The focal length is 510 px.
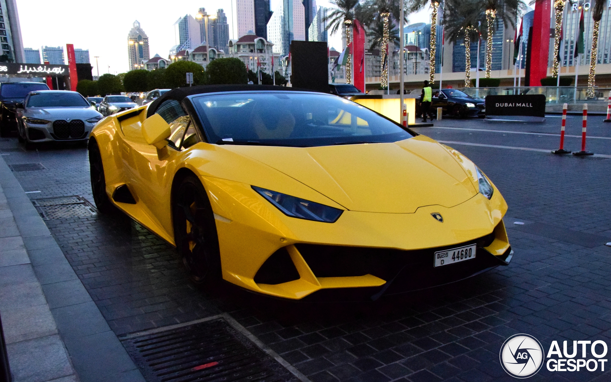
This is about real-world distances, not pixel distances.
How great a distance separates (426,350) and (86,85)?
82215mm

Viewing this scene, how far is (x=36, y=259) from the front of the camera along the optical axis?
13.6 ft

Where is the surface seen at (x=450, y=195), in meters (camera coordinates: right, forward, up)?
(0.90, 3.16, -0.03)

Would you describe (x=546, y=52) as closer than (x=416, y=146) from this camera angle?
No

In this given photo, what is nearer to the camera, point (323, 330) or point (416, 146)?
point (323, 330)

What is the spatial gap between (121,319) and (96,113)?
11312 mm

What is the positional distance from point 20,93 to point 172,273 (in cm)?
1569

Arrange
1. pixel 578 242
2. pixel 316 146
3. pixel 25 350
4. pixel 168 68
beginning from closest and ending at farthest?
pixel 25 350 → pixel 316 146 → pixel 578 242 → pixel 168 68

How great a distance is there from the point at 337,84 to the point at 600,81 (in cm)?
4837

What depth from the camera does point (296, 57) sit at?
1531 cm

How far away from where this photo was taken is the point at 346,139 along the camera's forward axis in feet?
12.2

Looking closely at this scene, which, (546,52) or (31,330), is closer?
(31,330)

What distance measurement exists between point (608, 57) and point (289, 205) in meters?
86.2

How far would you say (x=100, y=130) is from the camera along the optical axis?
549cm

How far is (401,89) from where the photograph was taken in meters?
19.4

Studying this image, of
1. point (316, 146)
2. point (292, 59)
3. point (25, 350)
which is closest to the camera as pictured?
point (25, 350)

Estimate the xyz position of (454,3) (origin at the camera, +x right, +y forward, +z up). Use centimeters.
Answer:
(1232, 4228, 1551)

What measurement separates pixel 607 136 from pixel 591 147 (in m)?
2.94

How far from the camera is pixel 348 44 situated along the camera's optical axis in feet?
167

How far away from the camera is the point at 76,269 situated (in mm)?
4000

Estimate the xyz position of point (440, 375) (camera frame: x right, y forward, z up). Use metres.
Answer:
(0.64, 2.40, -0.87)

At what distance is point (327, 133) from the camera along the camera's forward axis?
381cm

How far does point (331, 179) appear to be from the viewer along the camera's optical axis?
9.94ft
